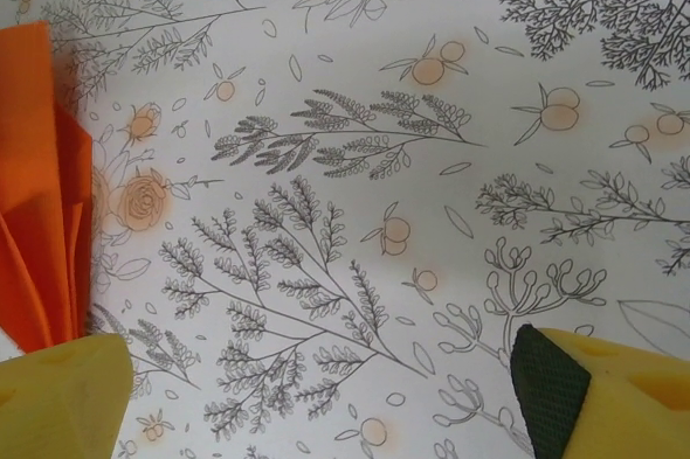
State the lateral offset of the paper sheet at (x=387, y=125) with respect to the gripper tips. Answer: 2.5 centimeters to the right
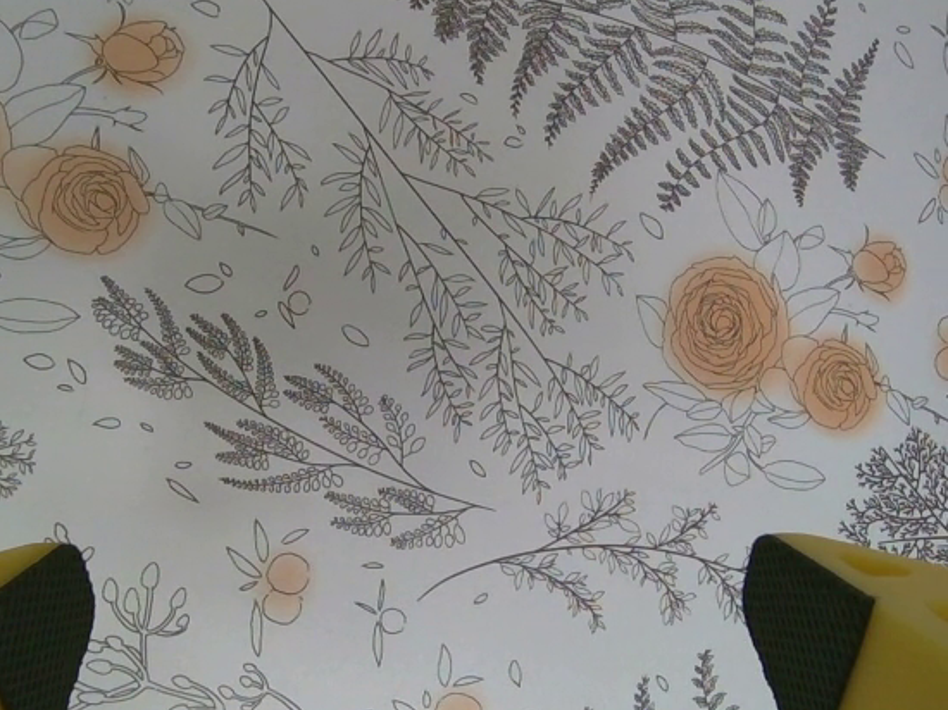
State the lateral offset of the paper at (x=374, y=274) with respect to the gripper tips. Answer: 0.9 centimeters to the left
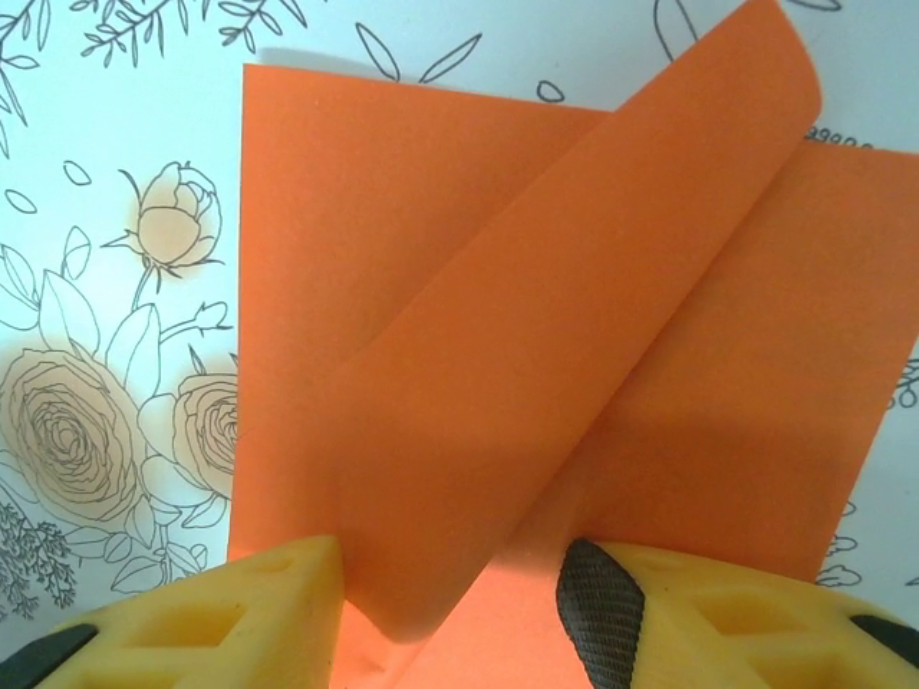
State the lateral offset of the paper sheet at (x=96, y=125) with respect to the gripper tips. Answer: 6.4 centimeters to the left
